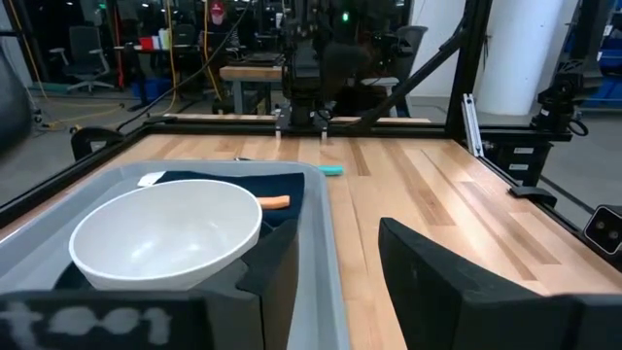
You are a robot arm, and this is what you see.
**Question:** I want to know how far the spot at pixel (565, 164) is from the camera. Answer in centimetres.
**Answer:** 284.1 cm

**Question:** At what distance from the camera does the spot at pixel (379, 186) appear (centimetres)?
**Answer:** 52.1 cm

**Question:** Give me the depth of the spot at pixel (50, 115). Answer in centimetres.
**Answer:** 347.9 cm

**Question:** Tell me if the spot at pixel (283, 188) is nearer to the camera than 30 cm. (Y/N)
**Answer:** N

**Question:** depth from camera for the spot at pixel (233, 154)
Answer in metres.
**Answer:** 0.638 m

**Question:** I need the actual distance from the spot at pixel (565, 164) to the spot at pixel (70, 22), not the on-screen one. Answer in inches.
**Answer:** 224.2 in

